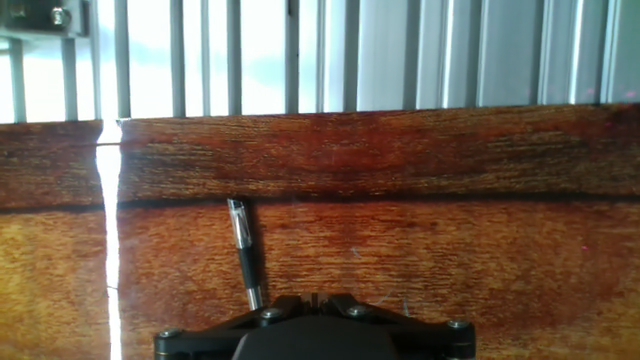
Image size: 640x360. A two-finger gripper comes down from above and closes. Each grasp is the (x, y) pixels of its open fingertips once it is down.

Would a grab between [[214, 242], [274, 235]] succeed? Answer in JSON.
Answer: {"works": true}

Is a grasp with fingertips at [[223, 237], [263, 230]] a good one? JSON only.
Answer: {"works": true}

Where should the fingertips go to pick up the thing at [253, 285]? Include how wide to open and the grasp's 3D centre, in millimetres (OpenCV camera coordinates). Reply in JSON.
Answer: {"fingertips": [[229, 260], [268, 259]], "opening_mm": 28, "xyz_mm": [-53, 60, 322]}

